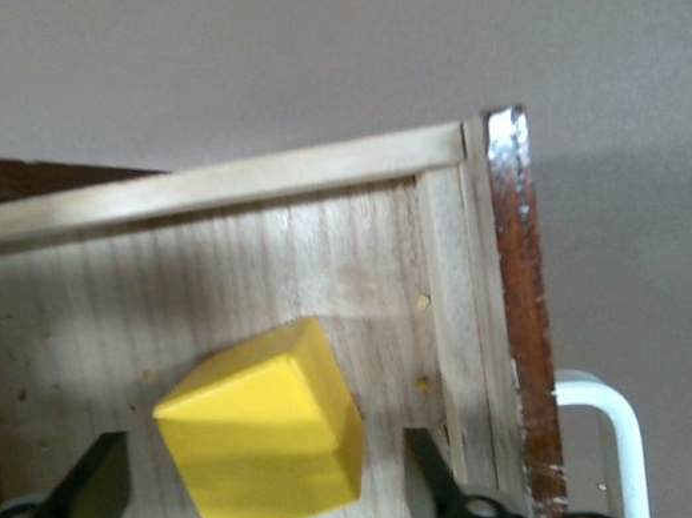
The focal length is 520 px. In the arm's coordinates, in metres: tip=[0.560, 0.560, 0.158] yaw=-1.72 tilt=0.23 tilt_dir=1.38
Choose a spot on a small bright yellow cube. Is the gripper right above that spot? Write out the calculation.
Small bright yellow cube: at (264, 448)
Where the gripper would land: (266, 444)
Offset right in the picture: about 0.006 m
Offset up in the picture: about 0.009 m
Picture right, in the arm's axes = (cos(yaw), sin(yaw)) = (cos(-1.72), sin(-1.72)) = (-0.149, -0.989)
Picture up, in the arm's axes = (-sin(yaw), cos(yaw)) = (0.989, -0.149)
Move = offset right * picture right + offset up * picture up = 0.006 * (-0.149, -0.989) + 0.009 * (0.989, -0.149) = (0.008, -0.007) m
Goal = tip + move = (0.560, 0.560) + (0.008, -0.007) = (0.568, 0.553) m
Length of the move = sqrt(0.008^2 + (-0.007)^2) = 0.011 m
Lined up (within 0.02 m)? 0.011 < 0.02, so yes
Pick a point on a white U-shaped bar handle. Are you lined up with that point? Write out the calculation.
White U-shaped bar handle: at (631, 449)
Where the gripper would land: (266, 444)
Offset right in the picture: about 0.110 m
Offset up in the picture: about 0.002 m
Picture right, in the arm's axes = (cos(yaw), sin(yaw)) = (cos(-1.72), sin(-1.72)) = (-0.149, -0.989)
Picture up, in the arm's axes = (-sin(yaw), cos(yaw)) = (0.989, -0.149)
Move = offset right * picture right + offset up * picture up = 0.110 * (-0.149, -0.989) + 0.002 * (0.989, -0.149) = (-0.014, -0.109) m
Goal = tip + move = (0.560, 0.560) + (-0.014, -0.109) = (0.546, 0.451) m
Length of the move = sqrt((-0.014)^2 + (-0.109)^2) = 0.110 m
Lined up (within 0.02 m)? 0.110 >= 0.02, so no
